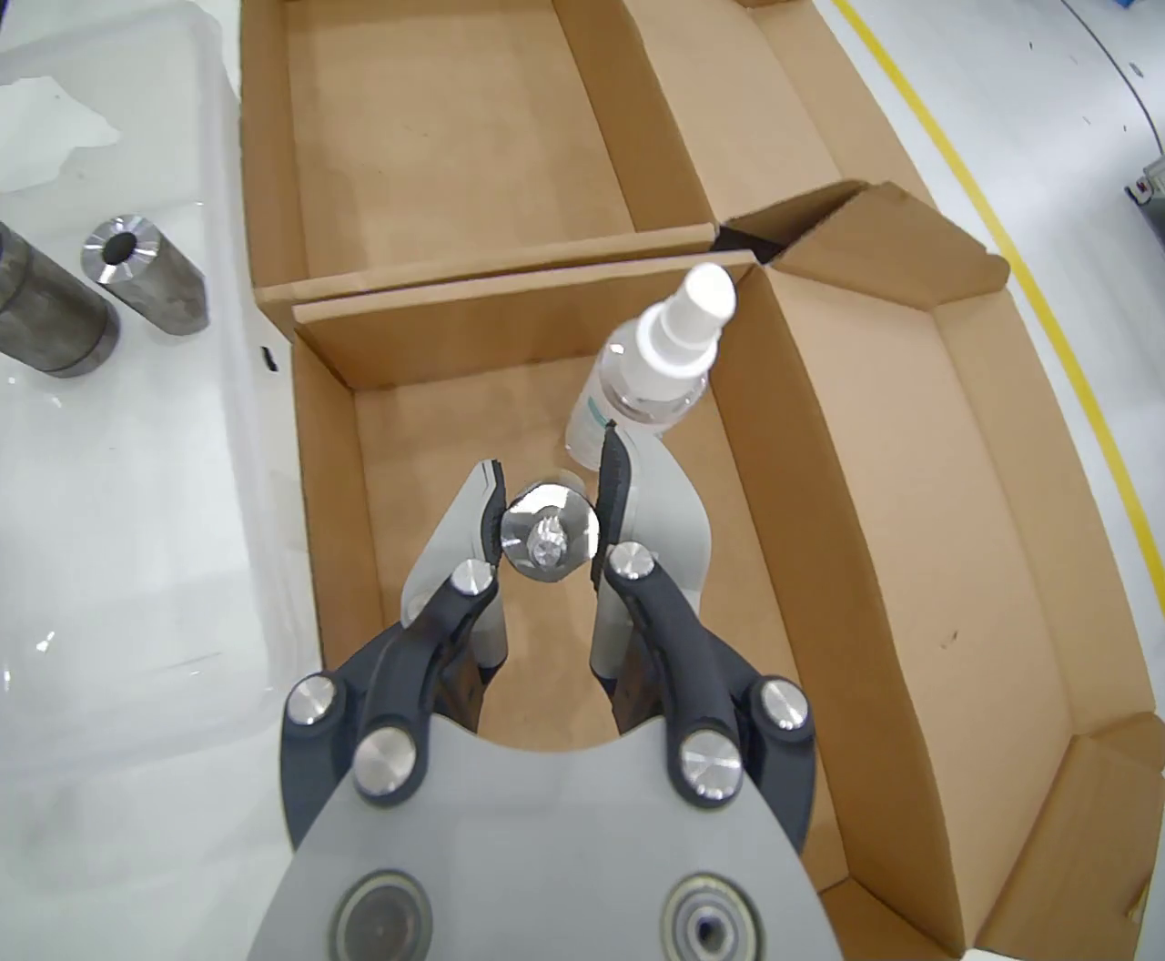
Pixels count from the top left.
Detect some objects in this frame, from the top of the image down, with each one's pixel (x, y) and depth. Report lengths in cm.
- cardboard box: [767, 106]; 30.1 cm
- cardboard box: [400, 143]; 27.8 cm
- clear spray bottle: [652, 370]; 13.6 cm
- cardboard box: [880, 456]; 20.8 cm

